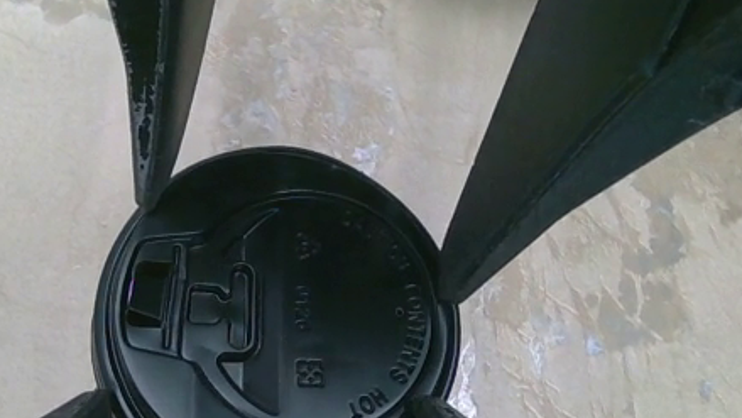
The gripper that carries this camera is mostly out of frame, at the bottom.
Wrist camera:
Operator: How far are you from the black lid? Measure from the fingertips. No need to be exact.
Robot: That's about 2 centimeters.
